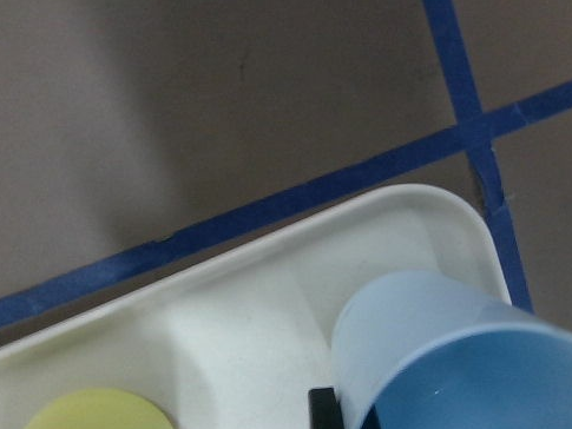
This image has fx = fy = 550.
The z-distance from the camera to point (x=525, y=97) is 0.197 m.
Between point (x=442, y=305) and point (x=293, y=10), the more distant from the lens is point (x=293, y=10).
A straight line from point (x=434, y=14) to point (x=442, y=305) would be 0.100 m long.
